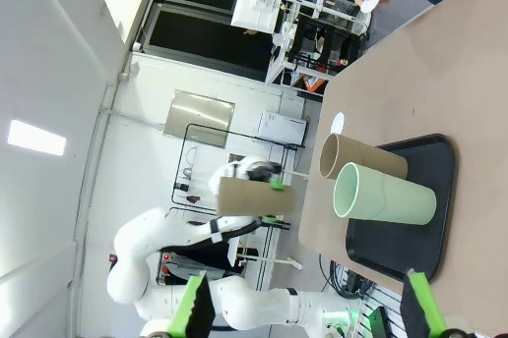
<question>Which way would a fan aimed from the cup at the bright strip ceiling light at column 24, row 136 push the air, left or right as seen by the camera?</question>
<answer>left</answer>
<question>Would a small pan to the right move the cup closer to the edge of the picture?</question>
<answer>no</answer>
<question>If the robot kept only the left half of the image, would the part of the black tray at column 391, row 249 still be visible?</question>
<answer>no</answer>
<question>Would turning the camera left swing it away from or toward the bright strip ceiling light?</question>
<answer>toward</answer>
